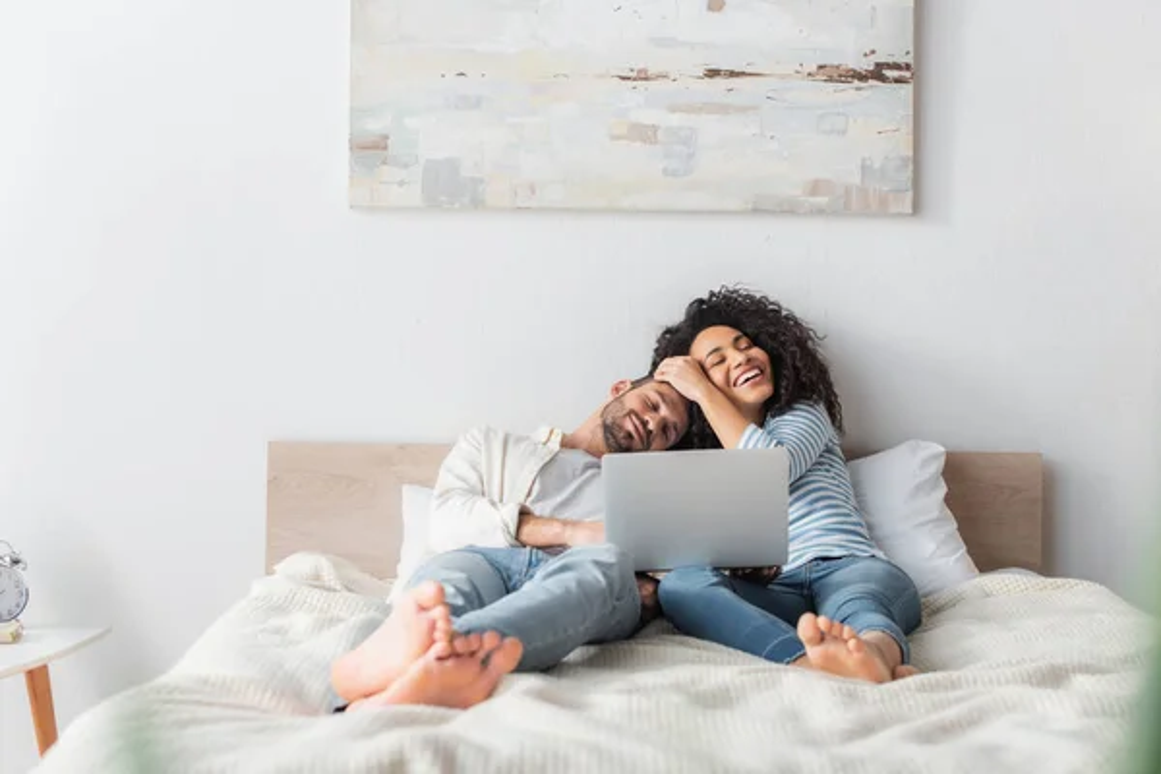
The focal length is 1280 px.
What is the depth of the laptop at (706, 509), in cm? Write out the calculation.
Endpoints: (603, 516), (788, 509)
Real span ≈ 25.6 cm
Span in the image = sqrt((788 - 603)^2 + (516 - 509)^2) = 185 px
Distance = focal length * real span / span in the image = 1280 * 25.6 / 185 = 177.1 cm
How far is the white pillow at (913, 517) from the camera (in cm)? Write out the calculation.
Endpoints: (894, 446), (935, 593)
Real span ≈ 27.0 cm
Span in the image = sqrt((935 - 894)^2 + (593 - 446)^2) = 153 px
Distance = focal length * real span / span in the image = 1280 * 27.0 / 153 = 225.9 cm
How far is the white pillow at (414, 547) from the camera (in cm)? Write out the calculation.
Endpoints: (407, 483), (397, 594)
Real span ≈ 20.1 cm
Span in the image = sqrt((407 - 397)^2 + (594 - 483)^2) = 111 px
Distance = focal length * real span / span in the image = 1280 * 20.1 / 111 = 231.8 cm
